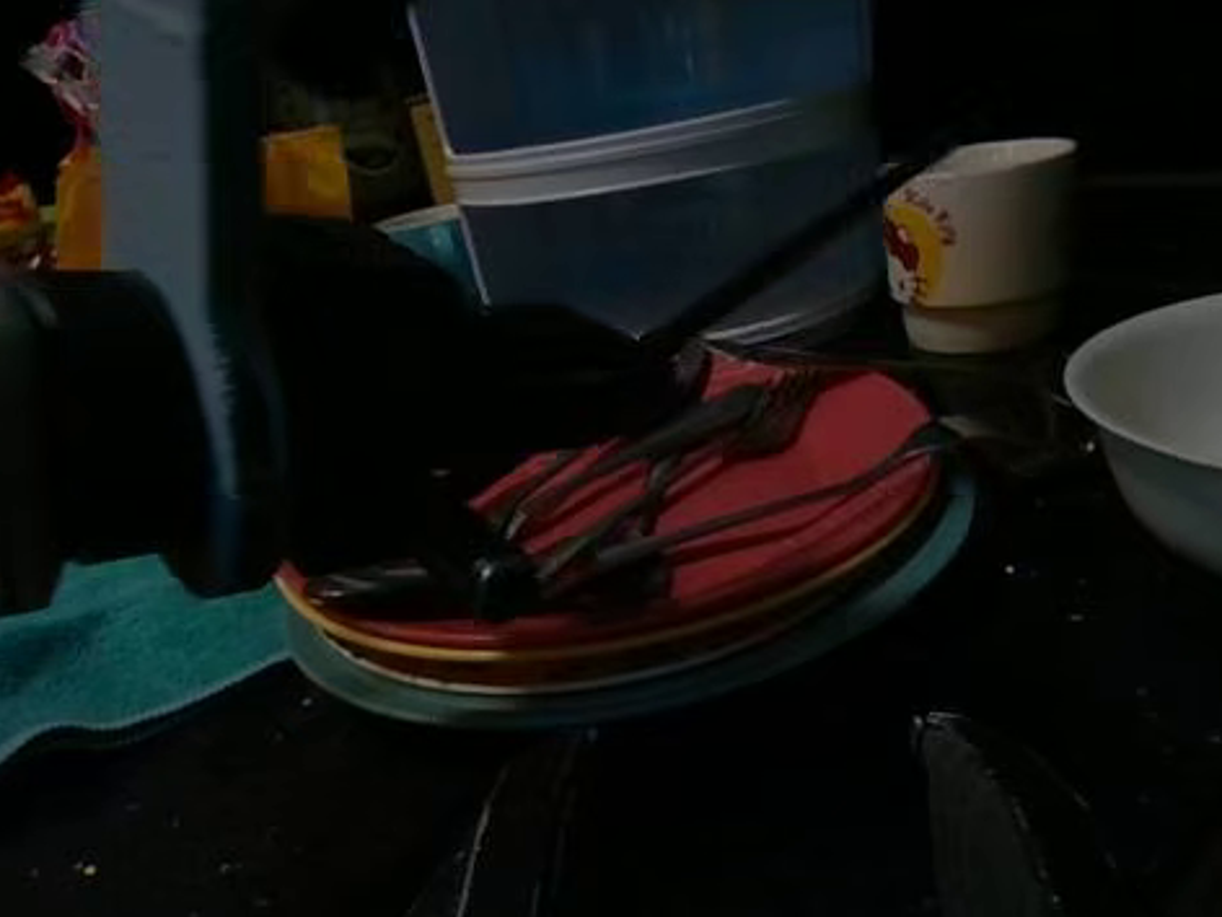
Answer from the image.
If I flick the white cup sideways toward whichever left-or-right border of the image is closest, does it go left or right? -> Right
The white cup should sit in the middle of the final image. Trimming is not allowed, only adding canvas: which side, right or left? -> Right
